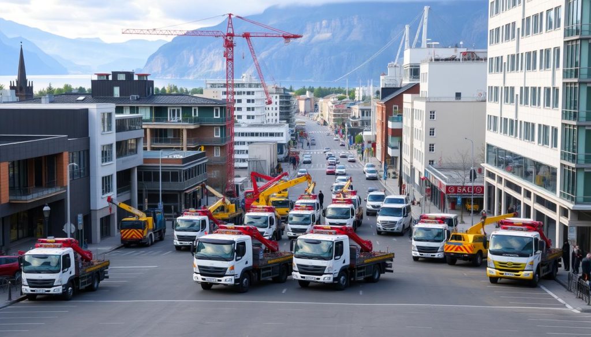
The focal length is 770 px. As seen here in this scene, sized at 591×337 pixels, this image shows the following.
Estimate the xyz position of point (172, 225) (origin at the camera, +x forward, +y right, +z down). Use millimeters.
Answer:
(68875, -11033, 5116)

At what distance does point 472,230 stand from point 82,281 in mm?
21734

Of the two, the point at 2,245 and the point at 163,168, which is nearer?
the point at 2,245

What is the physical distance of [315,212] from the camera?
59.5 metres

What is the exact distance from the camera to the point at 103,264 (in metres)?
35.8

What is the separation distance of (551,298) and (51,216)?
34627 mm

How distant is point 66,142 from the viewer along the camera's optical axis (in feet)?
178

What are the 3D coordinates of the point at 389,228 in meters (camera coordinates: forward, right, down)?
(57.50, 7.01, 4.49)

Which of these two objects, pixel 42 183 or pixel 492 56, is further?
pixel 492 56

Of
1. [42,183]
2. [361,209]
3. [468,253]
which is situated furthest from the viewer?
[361,209]

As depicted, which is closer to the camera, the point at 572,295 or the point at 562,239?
the point at 572,295

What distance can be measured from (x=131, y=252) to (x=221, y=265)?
2121cm

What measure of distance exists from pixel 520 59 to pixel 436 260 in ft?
74.9

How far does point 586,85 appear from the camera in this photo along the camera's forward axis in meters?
45.7

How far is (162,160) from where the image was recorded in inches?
2911

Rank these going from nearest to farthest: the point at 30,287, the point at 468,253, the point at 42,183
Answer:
the point at 30,287, the point at 468,253, the point at 42,183

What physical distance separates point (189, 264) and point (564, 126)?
81.3ft

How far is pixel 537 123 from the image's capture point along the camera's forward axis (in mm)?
55219

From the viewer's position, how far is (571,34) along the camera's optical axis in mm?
47031

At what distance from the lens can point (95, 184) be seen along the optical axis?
2319 inches

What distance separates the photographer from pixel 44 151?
5034 cm

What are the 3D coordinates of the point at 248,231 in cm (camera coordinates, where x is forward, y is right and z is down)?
(3594, -220, 297)

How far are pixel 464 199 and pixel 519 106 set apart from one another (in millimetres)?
16716
